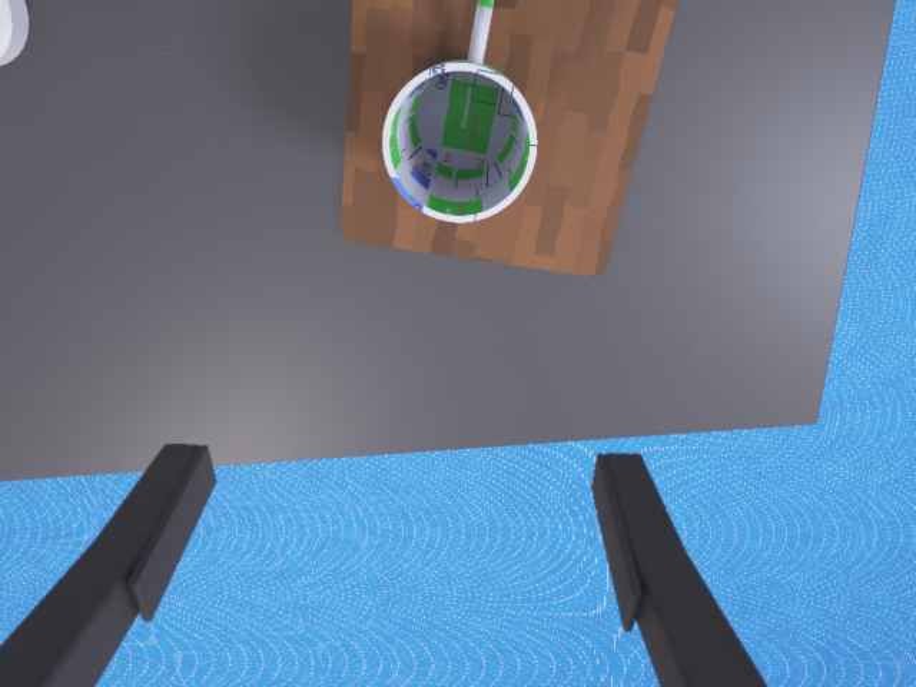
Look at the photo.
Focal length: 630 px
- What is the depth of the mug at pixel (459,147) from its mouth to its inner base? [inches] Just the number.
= 4.4
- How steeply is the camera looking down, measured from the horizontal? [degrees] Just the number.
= 62
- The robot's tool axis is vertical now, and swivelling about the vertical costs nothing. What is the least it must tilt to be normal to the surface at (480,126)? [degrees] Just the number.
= 0
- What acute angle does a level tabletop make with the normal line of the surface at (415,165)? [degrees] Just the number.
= 4
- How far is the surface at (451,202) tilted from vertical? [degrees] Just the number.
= 2
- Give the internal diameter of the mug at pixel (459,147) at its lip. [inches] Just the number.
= 3.6
